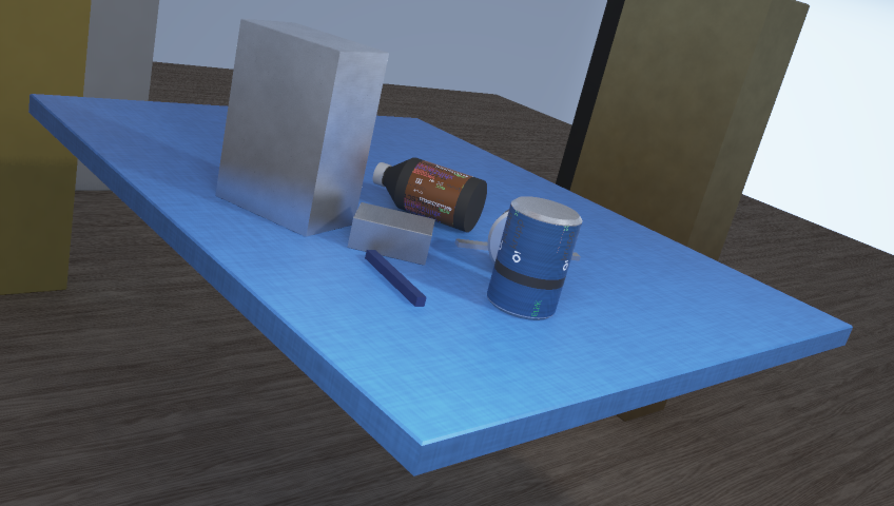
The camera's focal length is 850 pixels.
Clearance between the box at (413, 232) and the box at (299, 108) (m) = 0.013
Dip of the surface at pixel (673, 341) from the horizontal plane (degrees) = 0
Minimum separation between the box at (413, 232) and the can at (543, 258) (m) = 0.081
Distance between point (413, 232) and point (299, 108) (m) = 0.180
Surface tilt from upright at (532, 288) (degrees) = 0
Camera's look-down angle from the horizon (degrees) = 19
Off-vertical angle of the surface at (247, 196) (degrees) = 0
